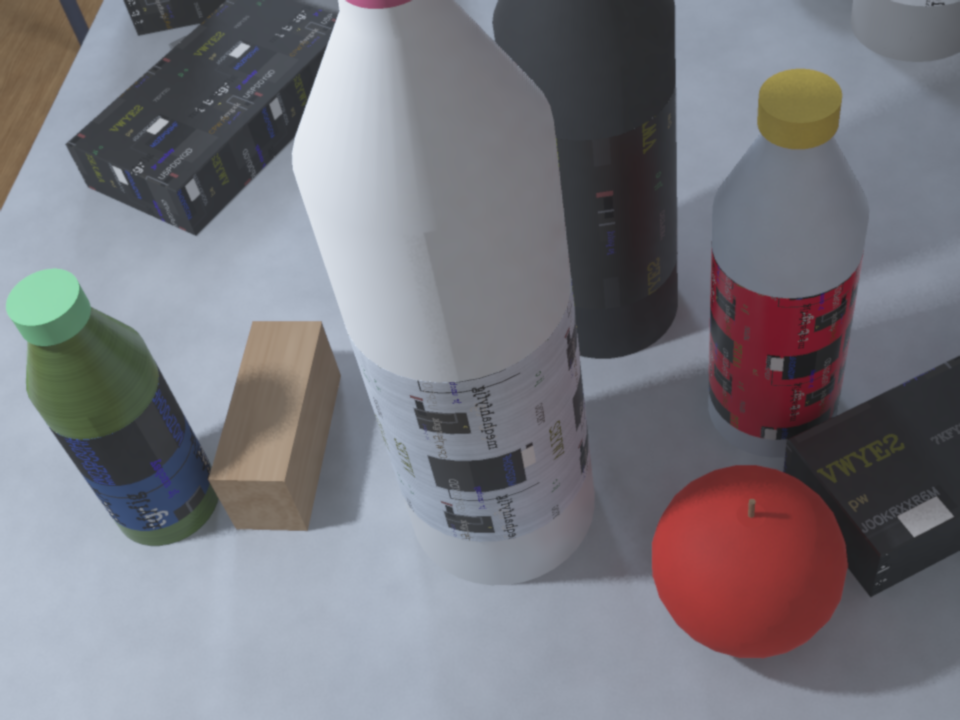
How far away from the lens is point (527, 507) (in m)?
0.526

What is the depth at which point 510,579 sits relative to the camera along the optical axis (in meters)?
0.569

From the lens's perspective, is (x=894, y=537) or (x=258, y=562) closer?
(x=894, y=537)

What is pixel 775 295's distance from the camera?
0.505 meters

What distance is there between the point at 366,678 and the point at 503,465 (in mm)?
128

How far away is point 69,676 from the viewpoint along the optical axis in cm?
57.3

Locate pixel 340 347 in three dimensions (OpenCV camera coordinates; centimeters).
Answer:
(-7.5, -0.7, 67.2)

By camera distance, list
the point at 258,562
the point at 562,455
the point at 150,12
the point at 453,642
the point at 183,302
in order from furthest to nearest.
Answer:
the point at 150,12 → the point at 183,302 → the point at 258,562 → the point at 453,642 → the point at 562,455

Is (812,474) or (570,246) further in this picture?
(570,246)

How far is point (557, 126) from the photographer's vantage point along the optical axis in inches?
20.66

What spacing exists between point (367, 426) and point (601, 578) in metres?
0.147

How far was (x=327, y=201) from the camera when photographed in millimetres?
399

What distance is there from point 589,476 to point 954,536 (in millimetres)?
158

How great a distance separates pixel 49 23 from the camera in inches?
94.93

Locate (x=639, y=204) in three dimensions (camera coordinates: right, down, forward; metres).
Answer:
(0.071, -0.070, 0.563)

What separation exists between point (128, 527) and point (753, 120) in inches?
16.48

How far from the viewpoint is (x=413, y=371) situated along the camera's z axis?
0.451 m

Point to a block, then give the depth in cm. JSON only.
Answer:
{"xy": [277, 426], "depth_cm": 58.9}
